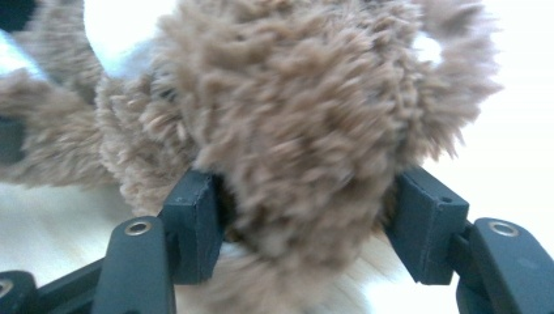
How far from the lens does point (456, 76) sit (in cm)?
7.3

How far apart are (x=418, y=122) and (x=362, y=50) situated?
23 millimetres

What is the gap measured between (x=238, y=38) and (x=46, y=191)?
20.5 cm

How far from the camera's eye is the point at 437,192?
0.071 meters

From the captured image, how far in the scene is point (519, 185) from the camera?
0.513 ft

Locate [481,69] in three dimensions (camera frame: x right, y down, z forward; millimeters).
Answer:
(53, -23, 73)

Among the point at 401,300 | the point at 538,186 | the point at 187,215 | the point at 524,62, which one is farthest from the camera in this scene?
the point at 524,62

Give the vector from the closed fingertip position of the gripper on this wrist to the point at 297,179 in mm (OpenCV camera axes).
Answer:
(-4, -1, -40)

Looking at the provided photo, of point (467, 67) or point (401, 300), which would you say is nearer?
point (467, 67)

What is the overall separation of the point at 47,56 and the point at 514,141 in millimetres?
290

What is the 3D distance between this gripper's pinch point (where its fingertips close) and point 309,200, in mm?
39

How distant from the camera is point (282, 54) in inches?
2.75

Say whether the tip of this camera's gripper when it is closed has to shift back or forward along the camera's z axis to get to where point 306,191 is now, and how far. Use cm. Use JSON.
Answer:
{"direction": "back", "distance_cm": 3.9}

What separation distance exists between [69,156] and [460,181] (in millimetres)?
209

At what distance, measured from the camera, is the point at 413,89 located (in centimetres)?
7.1

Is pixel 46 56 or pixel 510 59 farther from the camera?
pixel 510 59

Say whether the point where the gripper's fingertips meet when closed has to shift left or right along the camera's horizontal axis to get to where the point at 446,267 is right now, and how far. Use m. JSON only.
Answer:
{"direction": "right", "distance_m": 0.034}

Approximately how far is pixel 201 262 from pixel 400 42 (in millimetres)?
74

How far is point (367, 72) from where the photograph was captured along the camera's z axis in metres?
0.069

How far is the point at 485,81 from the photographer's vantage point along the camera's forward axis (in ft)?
0.240

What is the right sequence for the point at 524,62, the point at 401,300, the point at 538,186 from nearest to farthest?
the point at 401,300 → the point at 538,186 → the point at 524,62

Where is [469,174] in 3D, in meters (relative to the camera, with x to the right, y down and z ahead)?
(0.113, 0.011, 0.165)

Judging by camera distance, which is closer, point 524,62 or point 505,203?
point 505,203

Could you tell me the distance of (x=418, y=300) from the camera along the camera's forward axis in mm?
125

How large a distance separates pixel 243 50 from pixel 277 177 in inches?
1.30

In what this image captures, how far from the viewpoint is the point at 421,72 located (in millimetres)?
72

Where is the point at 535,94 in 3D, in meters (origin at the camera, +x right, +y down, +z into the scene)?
(0.187, -0.045, 0.204)
